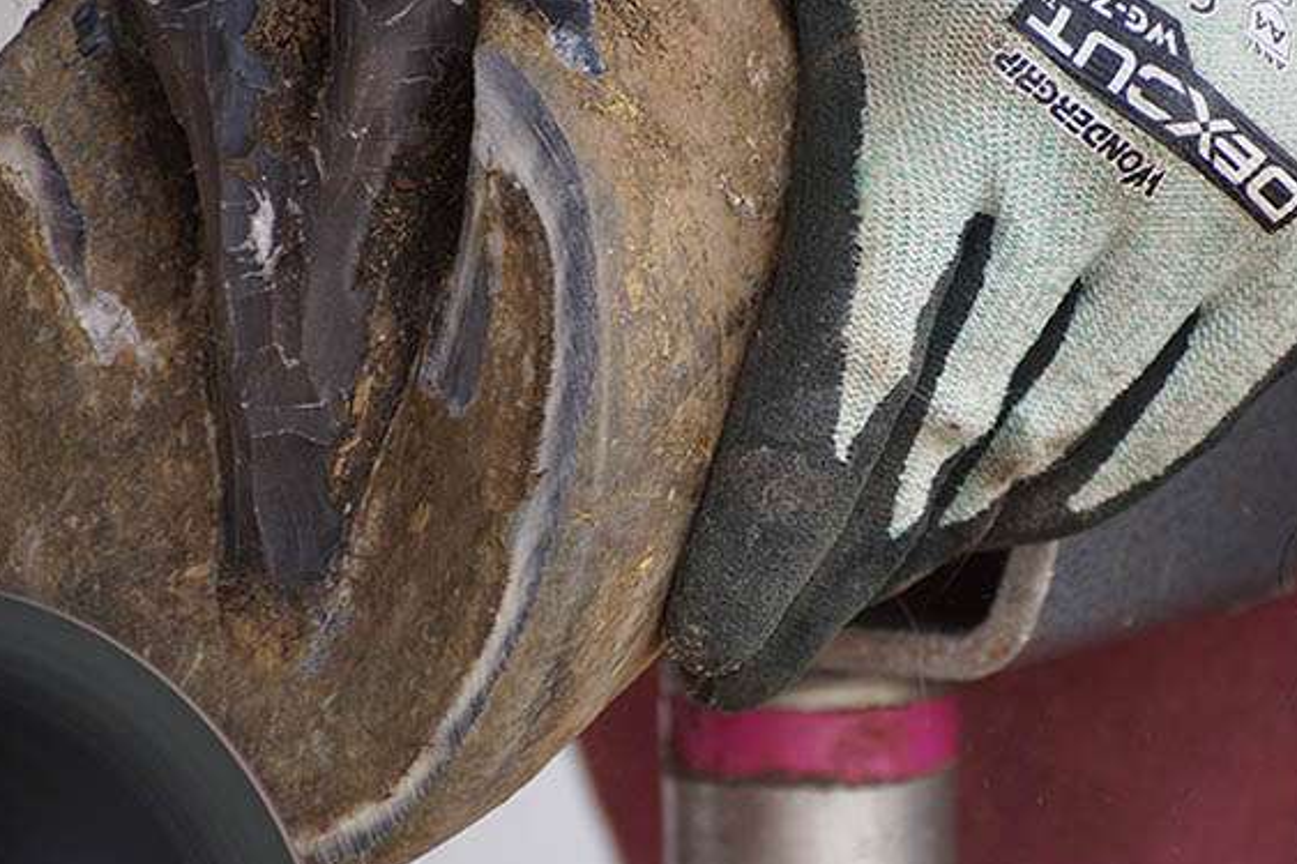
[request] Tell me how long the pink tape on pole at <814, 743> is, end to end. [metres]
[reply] About 0.045 metres
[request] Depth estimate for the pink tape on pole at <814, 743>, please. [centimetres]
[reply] About 58.5 centimetres
